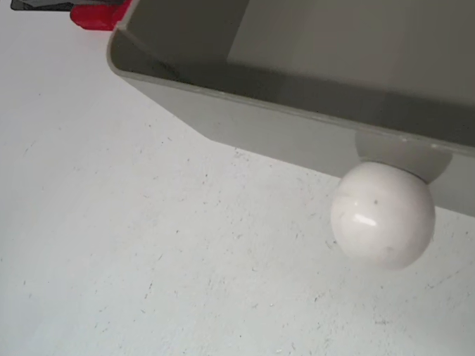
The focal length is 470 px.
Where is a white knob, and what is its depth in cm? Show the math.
Position in the image: (381, 203)
Opposite edges: (333, 199), (432, 232)
Span in the image = sqrt((432 - 333)^2 + (232 - 199)^2) = 104 px
True span: about 2.6 cm
Distance from the camera = focal length * true span / span in the image = 470 * 2.6 / 104 = 11.8 cm
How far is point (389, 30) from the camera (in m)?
0.170
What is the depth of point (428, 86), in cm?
15.7
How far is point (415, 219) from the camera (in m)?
0.119
